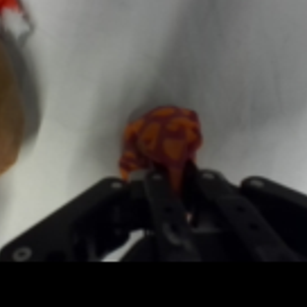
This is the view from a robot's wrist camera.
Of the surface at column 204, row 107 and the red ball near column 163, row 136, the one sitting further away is the surface at column 204, row 107.
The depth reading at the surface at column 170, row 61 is 0.167 metres.
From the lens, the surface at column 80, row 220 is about 0.095 metres away.
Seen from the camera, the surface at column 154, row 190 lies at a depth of 0.107 metres.
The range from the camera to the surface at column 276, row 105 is 0.185 metres.
